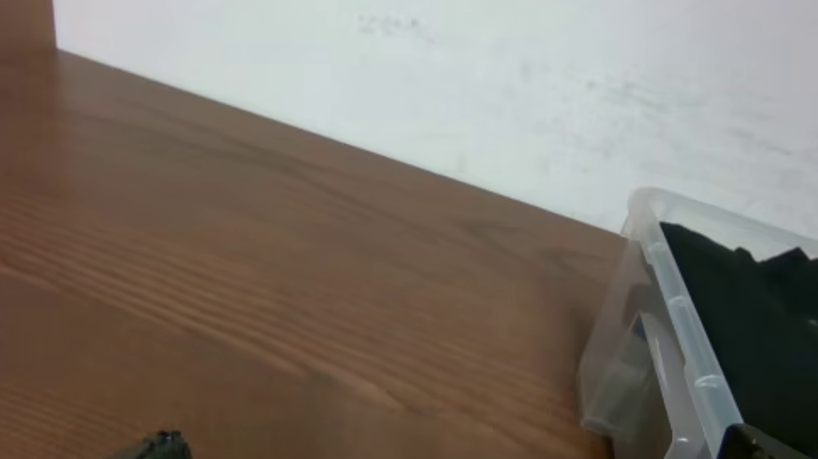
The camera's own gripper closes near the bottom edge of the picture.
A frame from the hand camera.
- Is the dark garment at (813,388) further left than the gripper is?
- no
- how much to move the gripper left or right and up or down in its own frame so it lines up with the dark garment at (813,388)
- 151 mm to the right and 72 mm down
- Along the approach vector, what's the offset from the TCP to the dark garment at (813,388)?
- 106 mm
